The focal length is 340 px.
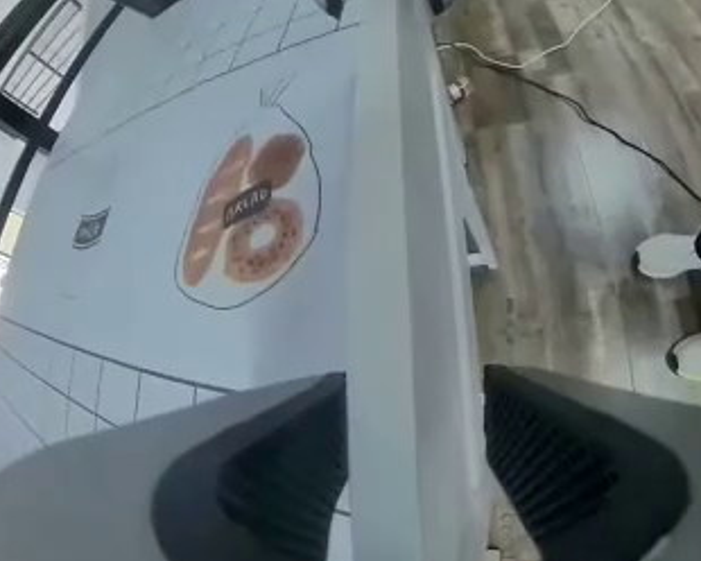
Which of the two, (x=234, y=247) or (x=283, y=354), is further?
(x=234, y=247)

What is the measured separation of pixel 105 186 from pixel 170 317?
0.264m

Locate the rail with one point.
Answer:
[410,202]

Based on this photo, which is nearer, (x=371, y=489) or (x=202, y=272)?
(x=371, y=489)

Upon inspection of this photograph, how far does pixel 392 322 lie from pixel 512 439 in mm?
58

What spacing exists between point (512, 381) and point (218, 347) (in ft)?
0.613

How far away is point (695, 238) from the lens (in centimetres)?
57.2

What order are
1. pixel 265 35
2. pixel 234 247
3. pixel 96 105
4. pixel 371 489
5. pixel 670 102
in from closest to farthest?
pixel 371 489
pixel 234 247
pixel 265 35
pixel 96 105
pixel 670 102

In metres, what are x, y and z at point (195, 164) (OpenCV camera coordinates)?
(-0.148, -0.104, 0.302)

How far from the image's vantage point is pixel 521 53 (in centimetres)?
97.9

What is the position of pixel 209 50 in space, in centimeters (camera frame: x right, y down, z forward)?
(-19.6, -28.7, 37.5)

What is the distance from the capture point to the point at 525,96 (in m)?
0.939

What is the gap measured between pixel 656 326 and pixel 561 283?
270mm

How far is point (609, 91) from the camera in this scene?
31.47 inches

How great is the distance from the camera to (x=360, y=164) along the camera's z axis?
113 millimetres

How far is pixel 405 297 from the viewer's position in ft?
0.337

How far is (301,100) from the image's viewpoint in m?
0.257

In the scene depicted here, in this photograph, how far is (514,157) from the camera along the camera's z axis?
921 millimetres
